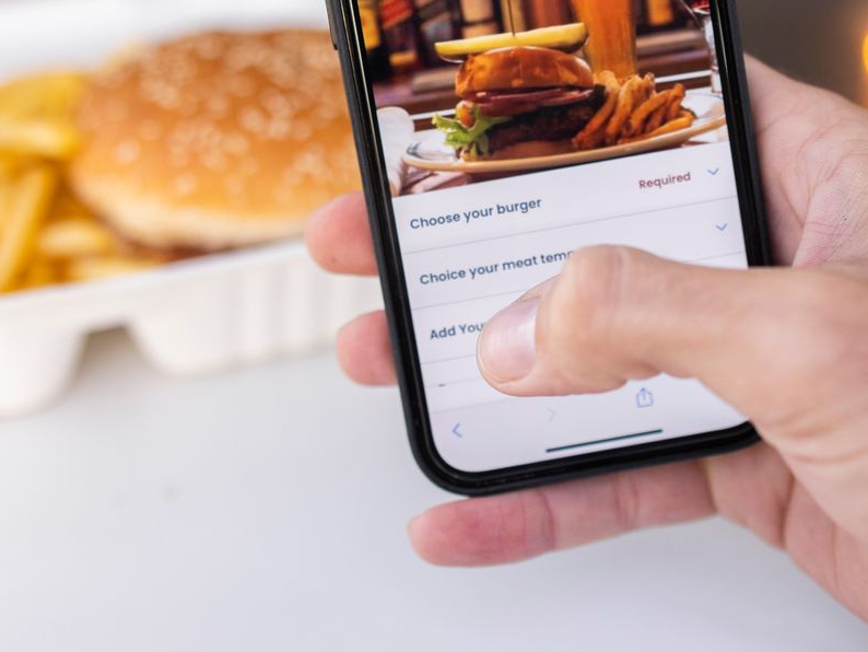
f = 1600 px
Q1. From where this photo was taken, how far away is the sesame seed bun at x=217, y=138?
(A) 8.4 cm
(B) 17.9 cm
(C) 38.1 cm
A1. C

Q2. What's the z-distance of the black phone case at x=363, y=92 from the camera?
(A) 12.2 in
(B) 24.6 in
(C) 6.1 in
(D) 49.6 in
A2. A

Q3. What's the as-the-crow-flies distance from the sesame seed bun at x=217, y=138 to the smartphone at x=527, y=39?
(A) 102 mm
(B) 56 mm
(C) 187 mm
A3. A

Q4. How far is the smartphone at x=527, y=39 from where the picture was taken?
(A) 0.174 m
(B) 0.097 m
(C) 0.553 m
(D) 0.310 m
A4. D

